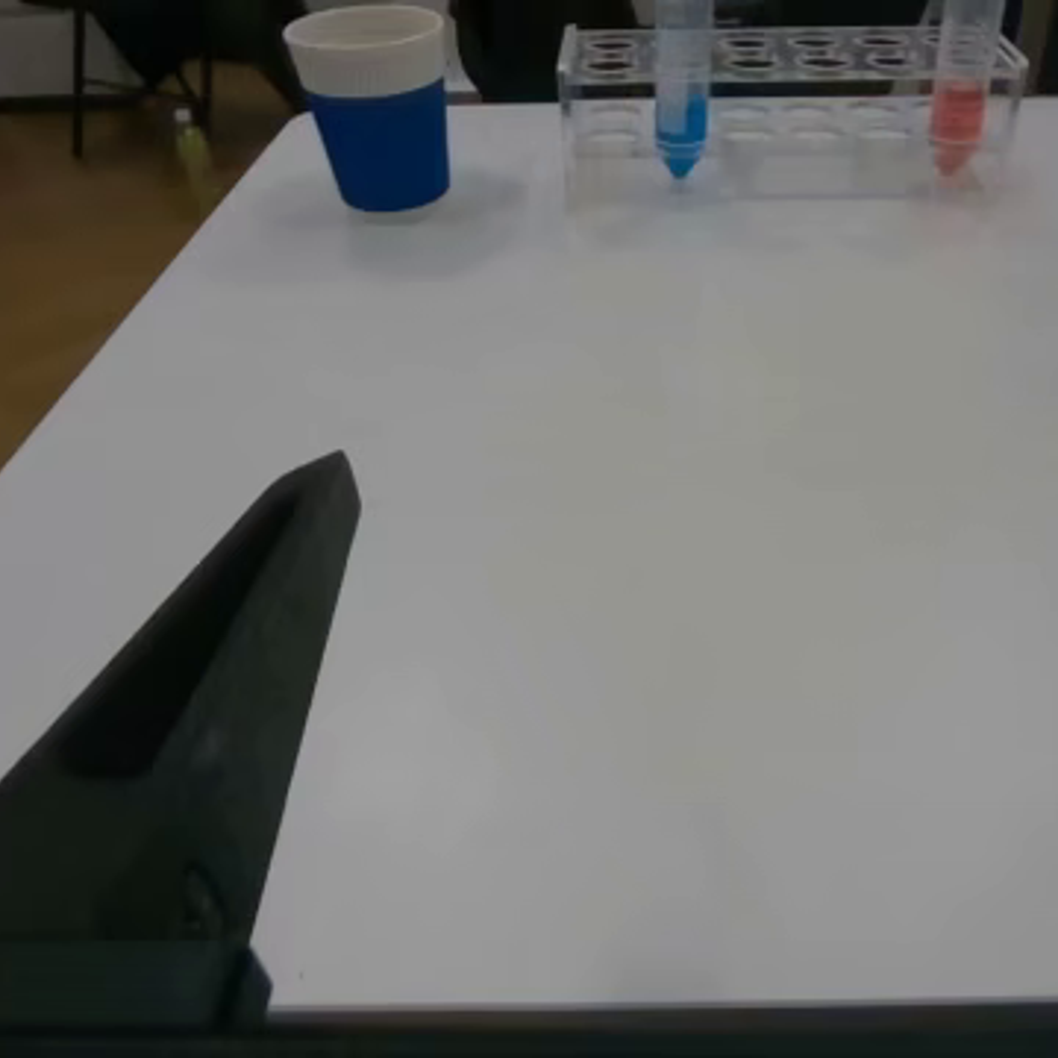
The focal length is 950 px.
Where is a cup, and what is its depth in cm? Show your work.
Pixel: (380, 171)
Edge pixels: (311, 110), (446, 107)
Size in the image = sqrt((446 - 311)^2 + (110 - 107)^2) = 135 px
Real size ≈ 6.6 cm
Distance from the camera = focal length * real size / size in the image = 950 * 6.6 / 135 = 46.4 cm
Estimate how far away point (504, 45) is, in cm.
130.1
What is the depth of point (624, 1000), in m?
0.211
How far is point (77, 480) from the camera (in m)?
0.349
